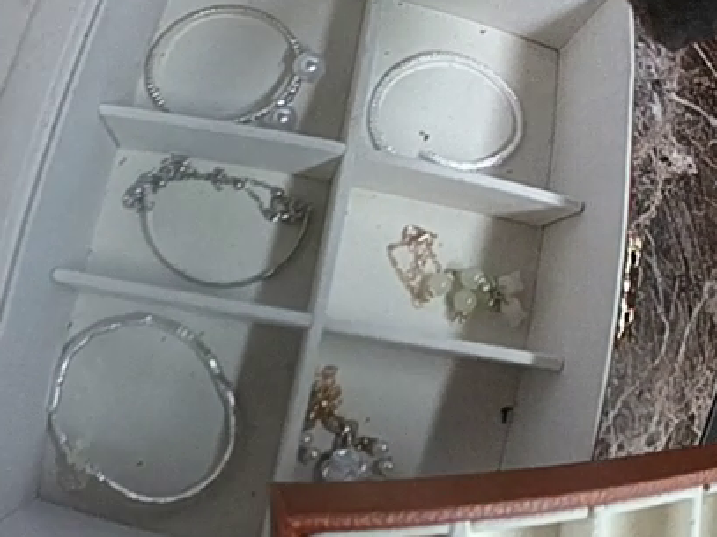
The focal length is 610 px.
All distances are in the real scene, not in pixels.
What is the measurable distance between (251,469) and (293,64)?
147 millimetres

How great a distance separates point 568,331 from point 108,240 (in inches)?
6.21

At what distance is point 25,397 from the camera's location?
15.9cm

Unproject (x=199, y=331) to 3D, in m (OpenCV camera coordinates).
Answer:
(-0.053, 0.021, 0.199)

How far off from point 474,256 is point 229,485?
4.65 inches

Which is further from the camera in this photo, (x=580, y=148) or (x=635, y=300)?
(x=635, y=300)

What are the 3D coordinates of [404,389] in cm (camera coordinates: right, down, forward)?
(1.6, 4.2, 21.0)

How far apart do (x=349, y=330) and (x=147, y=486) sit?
0.087 meters

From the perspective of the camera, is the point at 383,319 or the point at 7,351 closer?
the point at 7,351

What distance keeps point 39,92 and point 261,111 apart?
8.2cm

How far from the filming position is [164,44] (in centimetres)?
21.1

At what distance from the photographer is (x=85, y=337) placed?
0.612 ft

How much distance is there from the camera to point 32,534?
146 millimetres

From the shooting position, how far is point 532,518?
3.42 inches

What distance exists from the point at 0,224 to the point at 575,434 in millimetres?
172

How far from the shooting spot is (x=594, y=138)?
198mm

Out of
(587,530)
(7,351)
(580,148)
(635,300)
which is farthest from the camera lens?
(635,300)

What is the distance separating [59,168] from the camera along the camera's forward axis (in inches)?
6.00

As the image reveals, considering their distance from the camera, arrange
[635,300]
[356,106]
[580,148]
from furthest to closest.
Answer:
[635,300]
[580,148]
[356,106]

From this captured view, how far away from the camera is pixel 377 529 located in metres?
0.082

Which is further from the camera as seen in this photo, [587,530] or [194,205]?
[194,205]

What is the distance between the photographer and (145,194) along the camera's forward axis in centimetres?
20.2

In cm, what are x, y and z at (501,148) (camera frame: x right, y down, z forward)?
(5.6, -4.6, 22.8)
